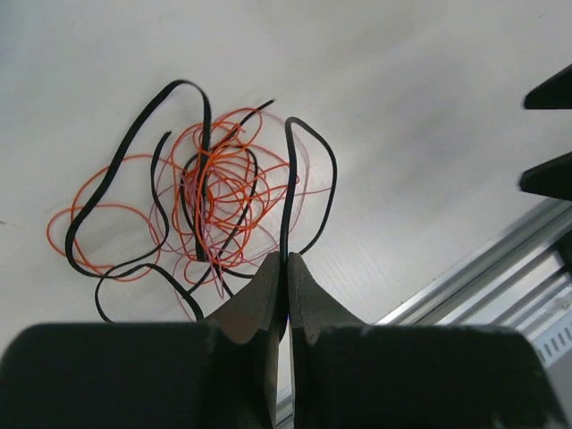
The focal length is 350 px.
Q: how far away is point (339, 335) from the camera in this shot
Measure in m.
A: 0.034 m from the camera.
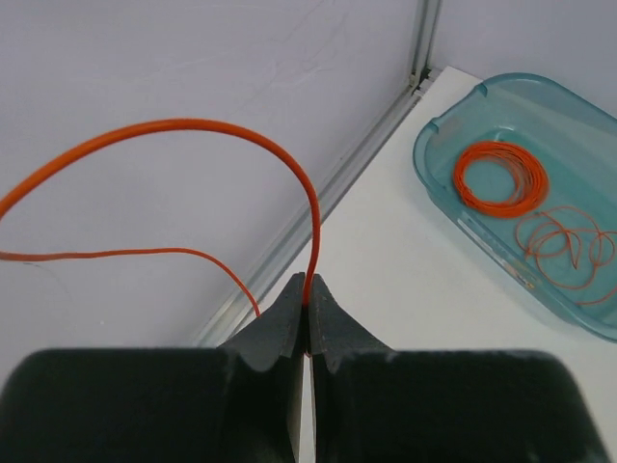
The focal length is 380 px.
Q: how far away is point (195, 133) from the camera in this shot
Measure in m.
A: 0.343 m from the camera.
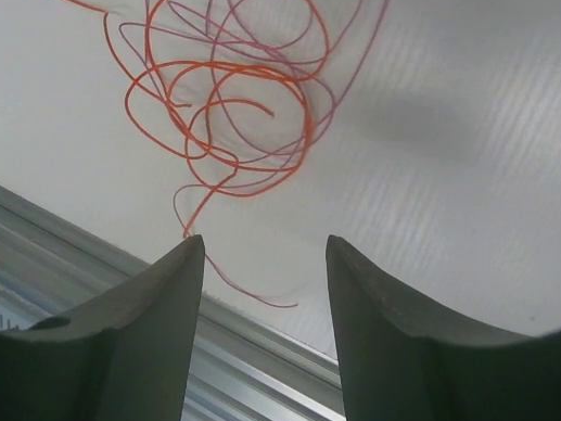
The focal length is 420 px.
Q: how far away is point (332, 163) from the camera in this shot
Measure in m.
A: 0.247 m from the camera.
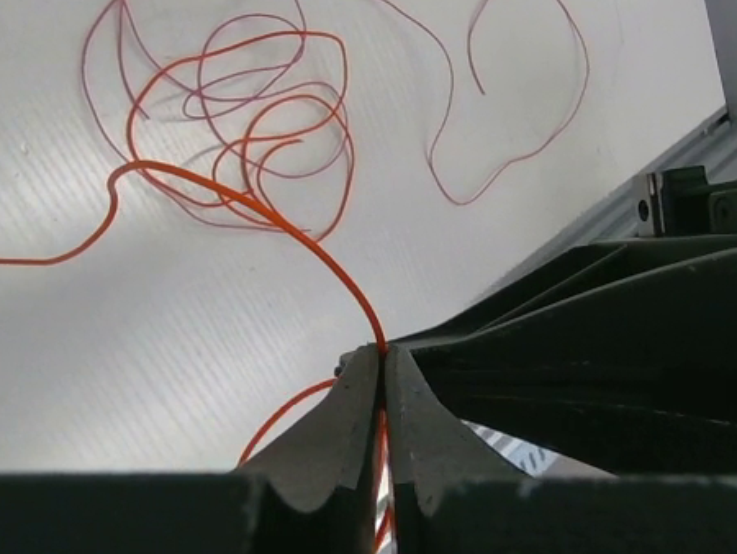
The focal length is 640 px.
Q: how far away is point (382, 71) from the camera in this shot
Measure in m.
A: 0.414 m from the camera.
